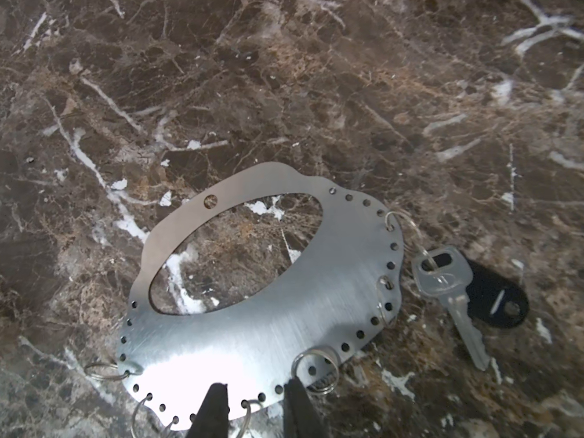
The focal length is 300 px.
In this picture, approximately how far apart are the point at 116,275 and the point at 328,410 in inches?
5.68

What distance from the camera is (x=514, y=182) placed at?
167 mm

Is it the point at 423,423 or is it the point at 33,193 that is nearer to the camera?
the point at 423,423

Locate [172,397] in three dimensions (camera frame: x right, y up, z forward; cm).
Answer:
(-6.6, -9.2, 15.1)

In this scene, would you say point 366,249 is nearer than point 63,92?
Yes

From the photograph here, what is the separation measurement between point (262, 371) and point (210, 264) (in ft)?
0.206

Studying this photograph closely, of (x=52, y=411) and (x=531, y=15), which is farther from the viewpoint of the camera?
(x=531, y=15)

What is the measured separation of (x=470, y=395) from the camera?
14.2cm

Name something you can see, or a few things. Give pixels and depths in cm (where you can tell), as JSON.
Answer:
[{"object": "black tag", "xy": [497, 298], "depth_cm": 15.1}, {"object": "keyring", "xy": [268, 298]}, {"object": "keys", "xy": [446, 289], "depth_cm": 15.1}]

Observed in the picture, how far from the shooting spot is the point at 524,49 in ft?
0.613

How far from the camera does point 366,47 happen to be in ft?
0.656

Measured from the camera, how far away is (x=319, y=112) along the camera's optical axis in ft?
0.626

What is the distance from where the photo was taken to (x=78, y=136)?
20.9cm

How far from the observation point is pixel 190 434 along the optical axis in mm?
64

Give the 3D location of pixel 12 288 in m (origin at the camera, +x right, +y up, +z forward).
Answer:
(-0.195, -0.045, 0.181)

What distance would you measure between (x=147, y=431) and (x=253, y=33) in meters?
0.248

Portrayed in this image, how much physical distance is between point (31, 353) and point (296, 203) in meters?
0.192

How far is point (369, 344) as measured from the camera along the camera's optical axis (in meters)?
0.152
